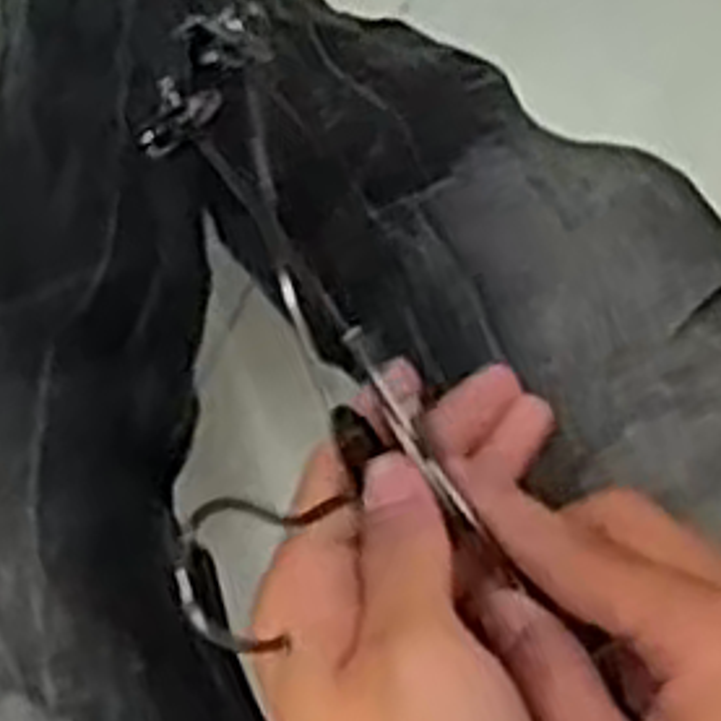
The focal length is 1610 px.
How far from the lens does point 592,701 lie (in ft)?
1.29

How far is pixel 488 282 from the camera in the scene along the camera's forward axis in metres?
0.56

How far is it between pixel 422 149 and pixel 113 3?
7.67 inches

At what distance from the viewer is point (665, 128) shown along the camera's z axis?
92.7 centimetres

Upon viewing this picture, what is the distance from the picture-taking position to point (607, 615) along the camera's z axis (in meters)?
0.39

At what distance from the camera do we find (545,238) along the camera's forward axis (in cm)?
54.9

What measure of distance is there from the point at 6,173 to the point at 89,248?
0.06 m

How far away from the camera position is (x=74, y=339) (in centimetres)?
61.8

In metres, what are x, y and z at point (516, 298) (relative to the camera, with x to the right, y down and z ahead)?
(0.054, -0.021, 0.550)

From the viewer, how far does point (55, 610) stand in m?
0.53

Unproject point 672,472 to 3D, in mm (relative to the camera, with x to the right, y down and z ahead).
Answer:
(100, 36, 511)

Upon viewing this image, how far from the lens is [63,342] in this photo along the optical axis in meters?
0.61

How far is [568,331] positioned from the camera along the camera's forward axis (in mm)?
531

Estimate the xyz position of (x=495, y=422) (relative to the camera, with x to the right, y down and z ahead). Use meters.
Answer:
(0.037, 0.017, 0.443)
